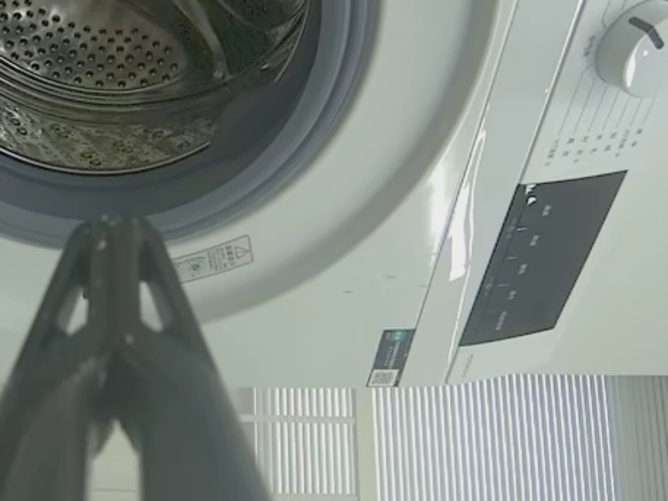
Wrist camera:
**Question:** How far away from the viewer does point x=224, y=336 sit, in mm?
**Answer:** The depth is 561 mm.

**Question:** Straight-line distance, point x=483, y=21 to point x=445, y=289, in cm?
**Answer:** Estimated: 21.1 cm.

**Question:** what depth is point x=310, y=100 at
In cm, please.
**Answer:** Estimated at 47.1 cm.

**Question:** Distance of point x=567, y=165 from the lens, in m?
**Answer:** 0.544 m.

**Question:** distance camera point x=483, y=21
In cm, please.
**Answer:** I'd say 45.1 cm.

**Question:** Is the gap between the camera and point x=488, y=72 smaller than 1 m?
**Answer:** yes

